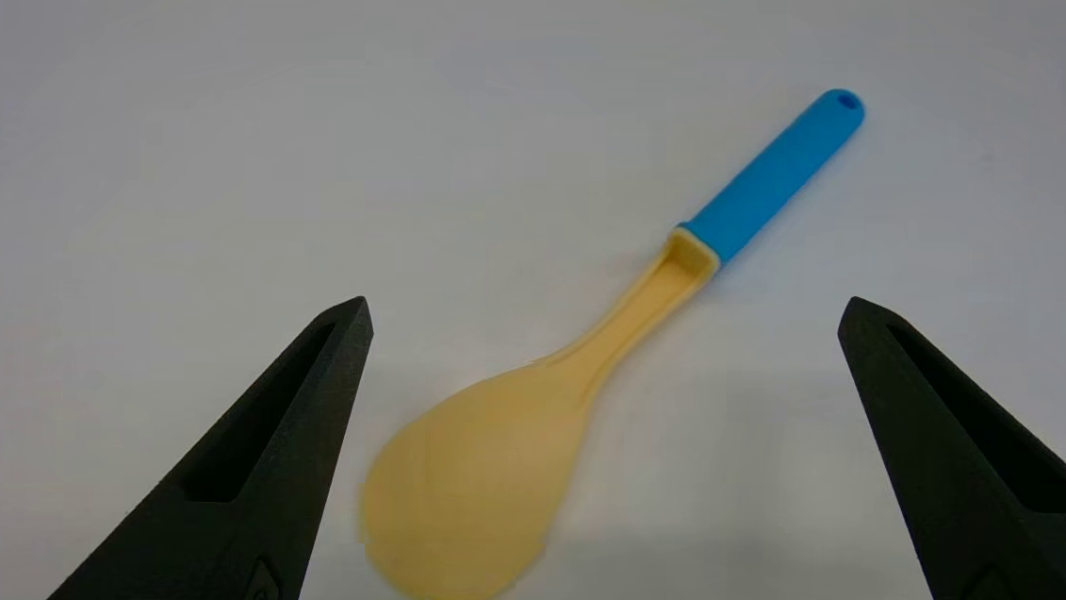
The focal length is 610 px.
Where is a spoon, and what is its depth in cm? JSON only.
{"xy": [546, 414], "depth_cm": 18.2}
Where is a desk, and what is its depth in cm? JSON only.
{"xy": [130, 141], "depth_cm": 22.6}
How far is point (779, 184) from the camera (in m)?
0.200
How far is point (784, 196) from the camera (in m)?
0.202
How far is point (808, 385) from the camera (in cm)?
18.8
